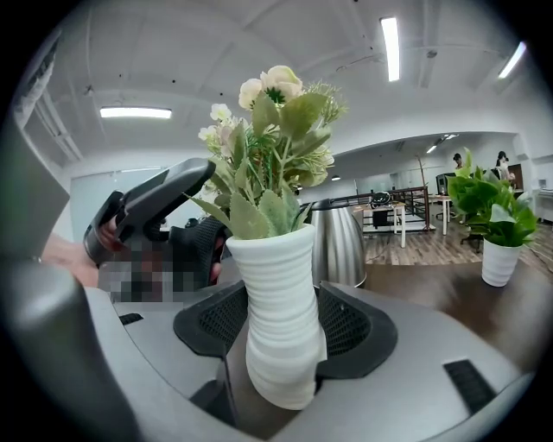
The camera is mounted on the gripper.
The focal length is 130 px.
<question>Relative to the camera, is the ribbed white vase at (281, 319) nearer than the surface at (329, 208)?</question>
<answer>yes</answer>
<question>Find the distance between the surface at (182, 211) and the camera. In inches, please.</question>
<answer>102.1in</answer>
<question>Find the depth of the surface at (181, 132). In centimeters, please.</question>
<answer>235.4cm</answer>
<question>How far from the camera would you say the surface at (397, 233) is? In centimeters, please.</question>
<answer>226.6cm</answer>
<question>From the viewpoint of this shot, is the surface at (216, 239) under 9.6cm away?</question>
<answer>no</answer>
